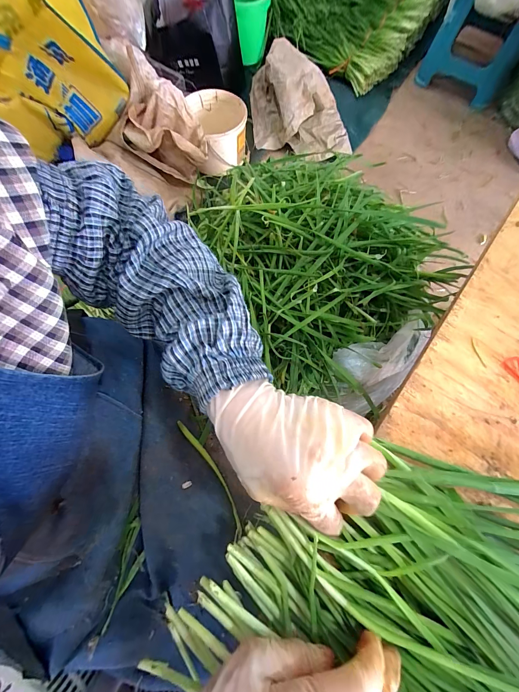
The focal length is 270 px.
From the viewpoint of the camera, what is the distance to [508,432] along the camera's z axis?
262 millimetres

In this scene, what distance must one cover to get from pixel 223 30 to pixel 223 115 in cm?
22.6

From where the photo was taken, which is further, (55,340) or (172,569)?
(172,569)

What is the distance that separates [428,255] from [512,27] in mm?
1036

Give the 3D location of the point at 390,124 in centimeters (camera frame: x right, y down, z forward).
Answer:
(47.7, -80.6, 99.7)

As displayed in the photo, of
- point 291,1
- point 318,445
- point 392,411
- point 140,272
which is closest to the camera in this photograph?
point 318,445

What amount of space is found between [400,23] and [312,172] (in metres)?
1.02

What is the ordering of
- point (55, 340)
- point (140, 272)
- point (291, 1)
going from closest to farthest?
point (55, 340) → point (140, 272) → point (291, 1)

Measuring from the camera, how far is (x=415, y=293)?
43.0 centimetres

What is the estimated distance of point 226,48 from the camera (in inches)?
34.69

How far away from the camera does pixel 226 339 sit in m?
0.20

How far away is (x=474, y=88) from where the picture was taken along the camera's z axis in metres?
1.02

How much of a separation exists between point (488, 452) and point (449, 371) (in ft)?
0.26

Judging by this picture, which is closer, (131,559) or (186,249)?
(186,249)

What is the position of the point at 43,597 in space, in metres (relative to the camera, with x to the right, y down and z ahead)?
(-0.224, 0.260, 0.284)

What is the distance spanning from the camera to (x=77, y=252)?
0.689ft

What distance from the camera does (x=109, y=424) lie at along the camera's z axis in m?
0.28

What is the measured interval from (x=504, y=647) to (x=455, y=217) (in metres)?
1.12

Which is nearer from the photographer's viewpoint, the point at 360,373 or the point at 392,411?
the point at 392,411

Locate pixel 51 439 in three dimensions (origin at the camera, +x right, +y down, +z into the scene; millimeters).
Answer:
(-157, 71, 207)

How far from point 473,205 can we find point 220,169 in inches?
34.03

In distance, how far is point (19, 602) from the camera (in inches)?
11.05

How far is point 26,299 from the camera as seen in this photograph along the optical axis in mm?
173
